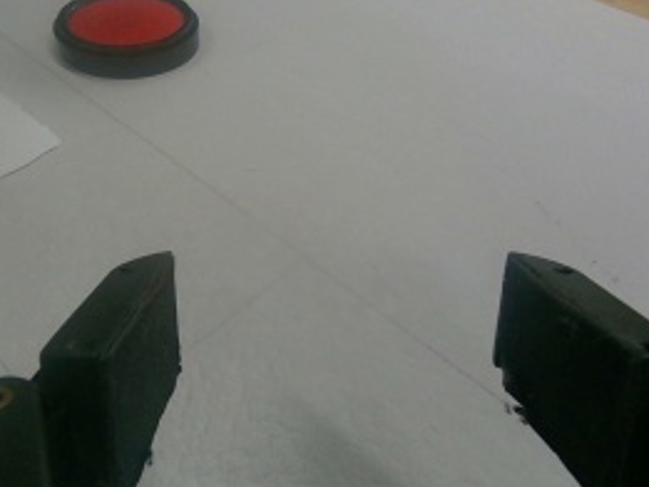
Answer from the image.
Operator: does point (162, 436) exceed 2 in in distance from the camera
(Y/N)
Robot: Y
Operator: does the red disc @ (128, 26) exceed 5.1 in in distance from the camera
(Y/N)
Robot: Y
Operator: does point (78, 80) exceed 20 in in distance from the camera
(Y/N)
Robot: N
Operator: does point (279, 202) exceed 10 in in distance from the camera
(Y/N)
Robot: N
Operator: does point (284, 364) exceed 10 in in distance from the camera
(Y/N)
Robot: N
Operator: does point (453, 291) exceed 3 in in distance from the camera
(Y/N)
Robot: Y
